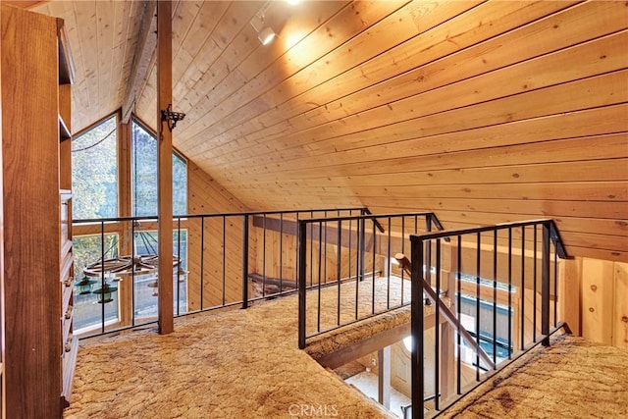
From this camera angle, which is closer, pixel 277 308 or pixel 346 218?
pixel 346 218

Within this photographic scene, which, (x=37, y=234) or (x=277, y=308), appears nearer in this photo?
(x=37, y=234)

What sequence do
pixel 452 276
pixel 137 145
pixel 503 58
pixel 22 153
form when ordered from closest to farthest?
pixel 22 153
pixel 503 58
pixel 452 276
pixel 137 145

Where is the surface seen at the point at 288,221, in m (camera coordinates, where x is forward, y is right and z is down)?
(5.91, -0.45, 0.21)

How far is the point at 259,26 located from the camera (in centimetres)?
220

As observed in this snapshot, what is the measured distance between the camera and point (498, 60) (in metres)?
1.65

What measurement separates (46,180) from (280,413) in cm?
147

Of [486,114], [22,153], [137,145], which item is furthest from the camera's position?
[137,145]

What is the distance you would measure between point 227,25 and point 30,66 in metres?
1.45

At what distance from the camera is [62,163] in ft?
6.38

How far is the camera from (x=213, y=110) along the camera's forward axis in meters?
3.80

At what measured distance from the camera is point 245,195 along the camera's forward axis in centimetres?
631

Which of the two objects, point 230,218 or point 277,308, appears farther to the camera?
point 230,218

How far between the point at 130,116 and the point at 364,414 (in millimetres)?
5993

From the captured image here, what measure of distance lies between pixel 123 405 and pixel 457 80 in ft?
8.07

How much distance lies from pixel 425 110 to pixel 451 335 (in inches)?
107

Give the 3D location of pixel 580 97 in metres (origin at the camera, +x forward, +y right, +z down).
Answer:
(1.59, 1.29, -0.54)

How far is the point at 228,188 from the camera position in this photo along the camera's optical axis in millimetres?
6523

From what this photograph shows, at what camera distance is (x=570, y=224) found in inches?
92.2

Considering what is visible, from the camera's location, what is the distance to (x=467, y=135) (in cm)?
216

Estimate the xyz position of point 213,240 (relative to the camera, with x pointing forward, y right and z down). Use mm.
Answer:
(6652, -2029, 633)

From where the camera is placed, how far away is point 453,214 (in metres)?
3.05

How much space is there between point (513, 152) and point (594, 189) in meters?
0.50
